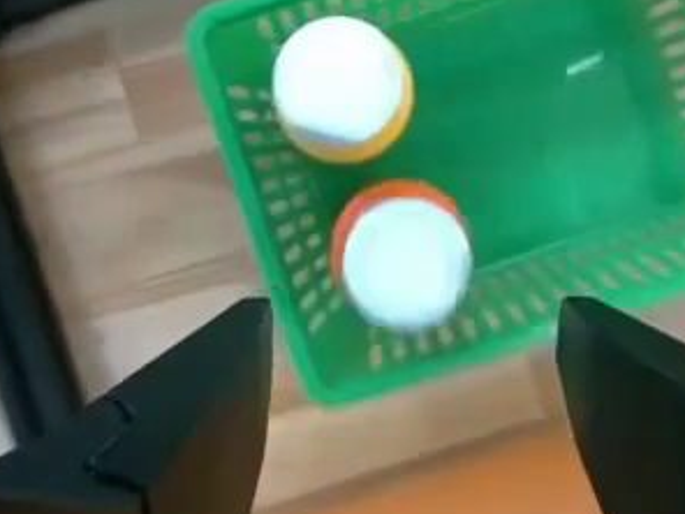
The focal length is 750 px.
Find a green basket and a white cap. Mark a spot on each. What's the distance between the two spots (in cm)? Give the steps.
Green basket: pixel (614, 137), depth: about 25.2 cm
White cap: pixel (408, 253), depth: about 15.6 cm
Gap across the image: about 8.3 cm
Depth gap = 25.2 - 15.6 = 9.6 cm
Distance = sqrt(gap across the image^2 + depth gap^2) = sqrt(8.3^2 + 9.6^2) = 12.7 cm
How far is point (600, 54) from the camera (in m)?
0.25
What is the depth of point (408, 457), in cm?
25.9
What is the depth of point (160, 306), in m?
0.26
